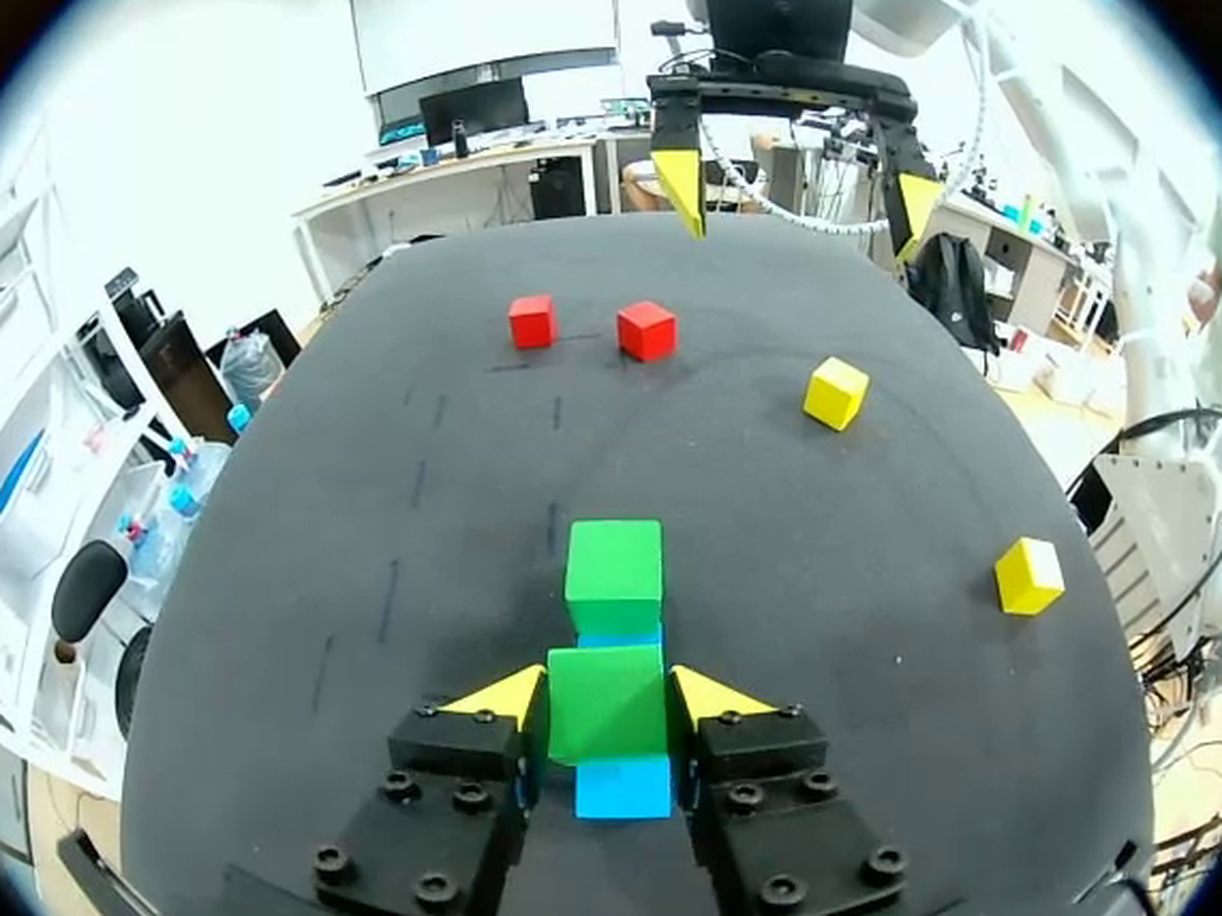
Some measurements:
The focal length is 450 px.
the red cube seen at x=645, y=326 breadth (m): 0.04
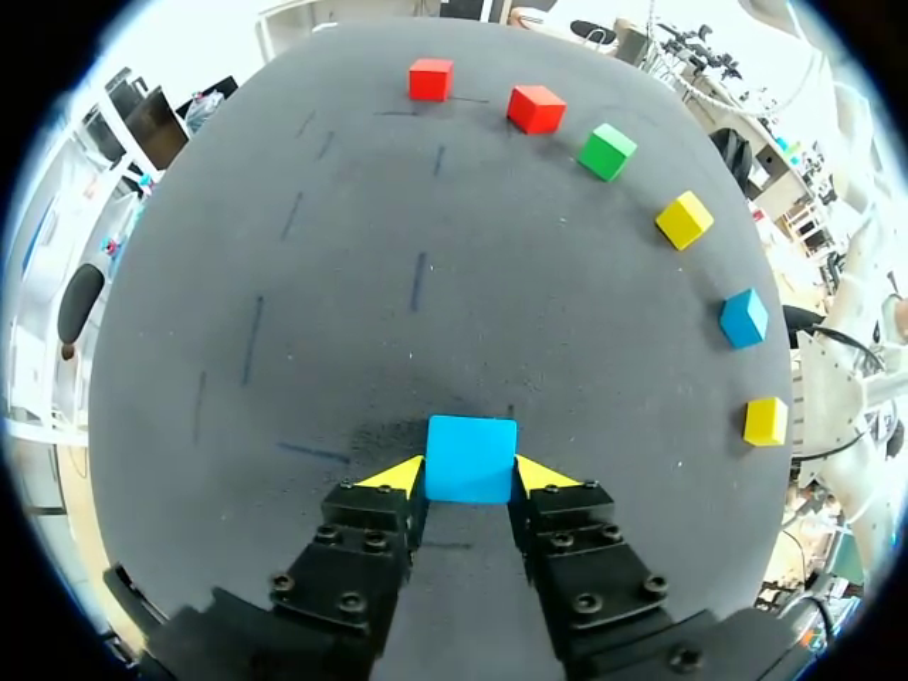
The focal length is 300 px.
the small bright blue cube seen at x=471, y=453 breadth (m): 0.03
